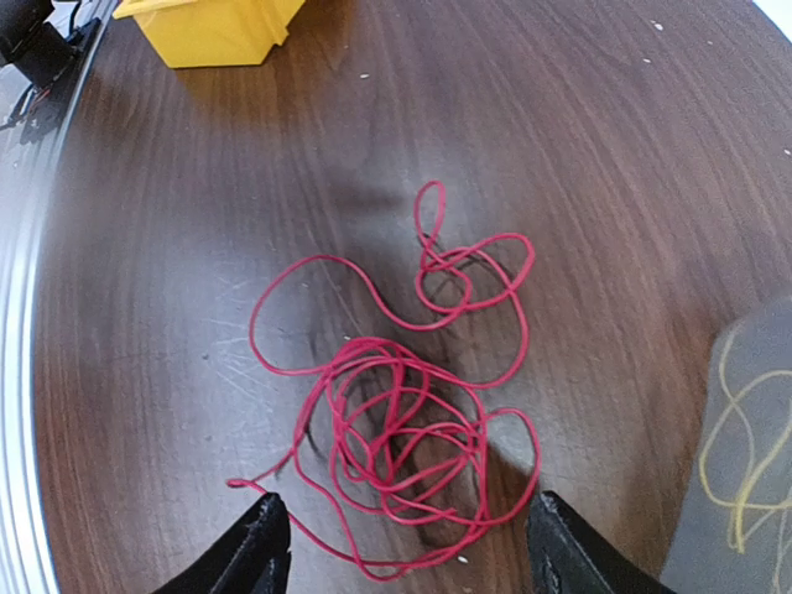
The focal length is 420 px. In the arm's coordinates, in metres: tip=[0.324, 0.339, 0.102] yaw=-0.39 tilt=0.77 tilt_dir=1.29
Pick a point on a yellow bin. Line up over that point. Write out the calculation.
Yellow bin: at (191, 31)
Where the gripper would land: (429, 485)
Offset right in the image ≈ -0.156 m
Offset up in the image ≈ 0.283 m
Image right, in the arm's axes = (cos(yaw), sin(yaw)) = (cos(-0.39), sin(-0.39)) = (0.925, -0.380)
Image up, in the arm's axes = (-sin(yaw), cos(yaw)) = (0.380, 0.925)
Move = offset right · image right + offset up · image up = -0.156 · (0.925, -0.380) + 0.283 · (0.380, 0.925) = (-0.037, 0.321) m
Goal = tip + move = (0.324, 0.339) + (-0.037, 0.321) = (0.287, 0.660) m
Distance to move = √((-0.037)² + 0.321²) = 0.323 m
Lined up before the move (within 0.02 m)? 0.323 ≥ 0.02, so no
